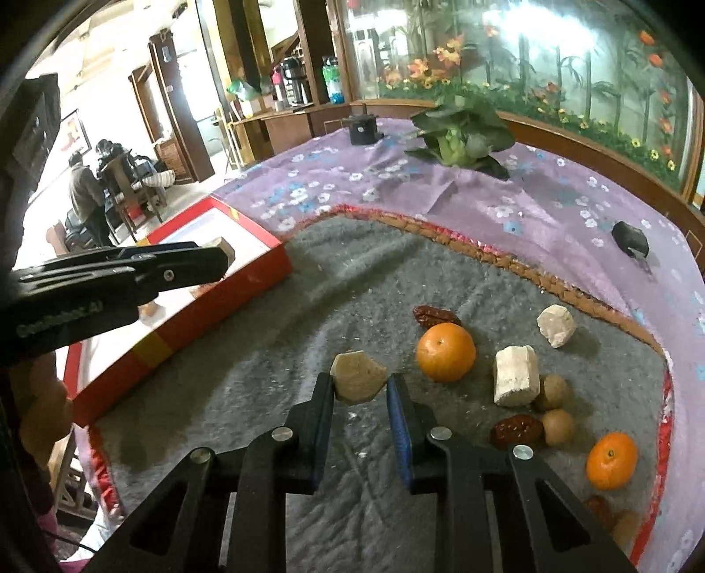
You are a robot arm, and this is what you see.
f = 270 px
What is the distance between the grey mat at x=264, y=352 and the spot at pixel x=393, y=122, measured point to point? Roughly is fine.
0.67 meters.
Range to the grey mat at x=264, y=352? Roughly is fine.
0.18 meters.
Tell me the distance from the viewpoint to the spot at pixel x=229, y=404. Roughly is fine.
0.16 meters.
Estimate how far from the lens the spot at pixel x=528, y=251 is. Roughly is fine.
0.21 meters.
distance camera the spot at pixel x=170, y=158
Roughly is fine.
2.89 meters.
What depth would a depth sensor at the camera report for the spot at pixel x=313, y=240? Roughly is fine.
0.25 meters.
